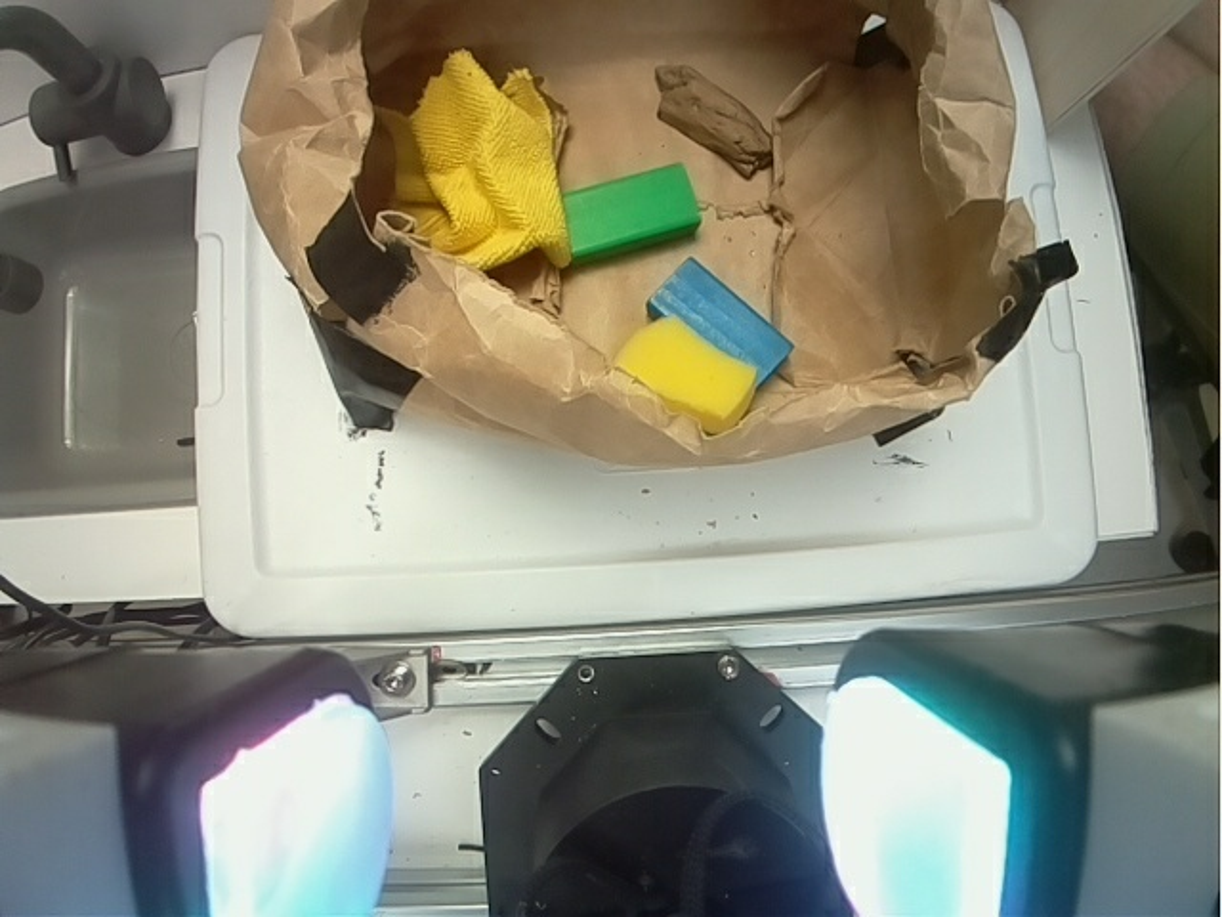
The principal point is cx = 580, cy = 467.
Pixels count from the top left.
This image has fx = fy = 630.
Q1. Identify the wood chip and give its position relative to the camera as x, y, z in inches, using the axes x right, y down, z forward.
A1. (2.3, -6.4, 11.0)

